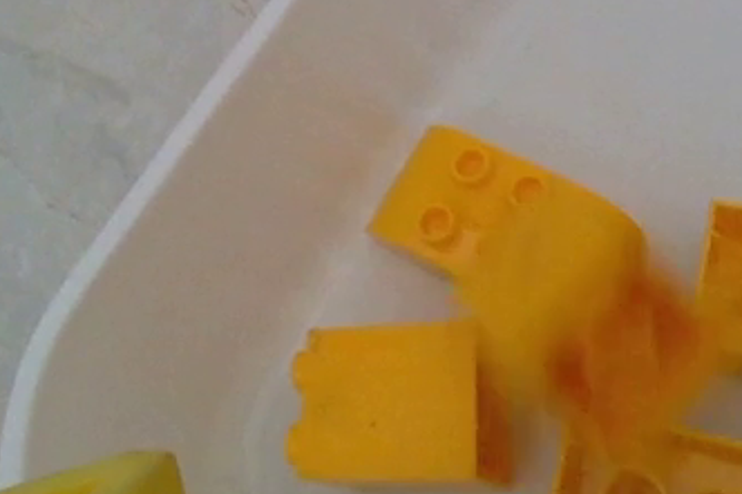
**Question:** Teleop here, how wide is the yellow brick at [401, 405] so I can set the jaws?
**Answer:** Close to 4.2 centimetres.

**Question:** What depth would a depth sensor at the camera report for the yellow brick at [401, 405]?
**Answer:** Maybe 17.9 centimetres.

